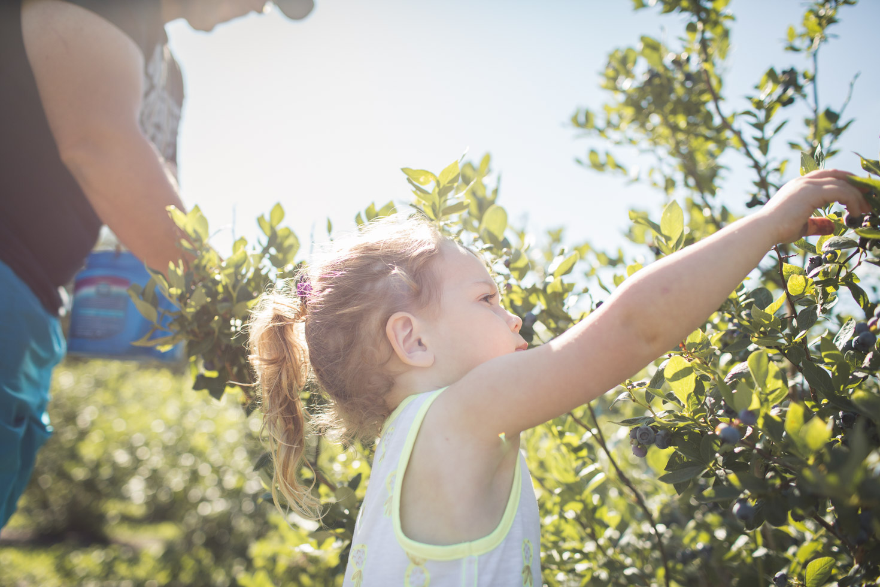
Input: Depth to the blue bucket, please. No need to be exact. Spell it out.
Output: One thousand one hundred sixty-three millimetres.
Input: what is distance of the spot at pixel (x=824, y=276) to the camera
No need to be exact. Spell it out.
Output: Seven hundred twenty-seven millimetres.
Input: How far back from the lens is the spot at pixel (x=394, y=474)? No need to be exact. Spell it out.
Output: Seven hundred forty-three millimetres.
